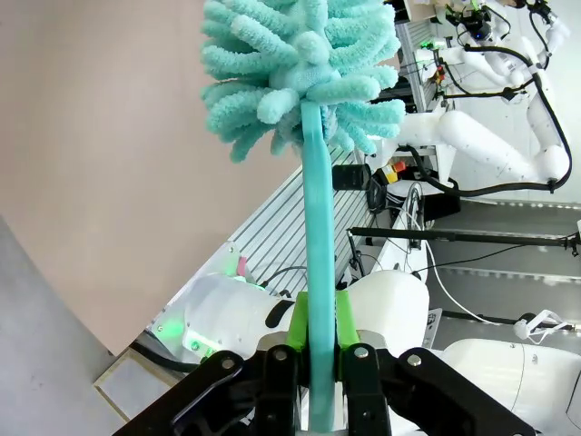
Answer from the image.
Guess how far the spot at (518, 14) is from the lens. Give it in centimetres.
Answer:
Maybe 219.2cm.
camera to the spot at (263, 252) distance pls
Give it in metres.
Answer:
0.747m.
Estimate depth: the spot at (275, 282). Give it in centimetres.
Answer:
78.2cm or so.
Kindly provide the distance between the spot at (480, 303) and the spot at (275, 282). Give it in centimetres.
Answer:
Roughly 276.3cm.
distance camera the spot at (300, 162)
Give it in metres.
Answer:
The spot at (300, 162) sits about 0.599m away.
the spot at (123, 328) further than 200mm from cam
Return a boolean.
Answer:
true
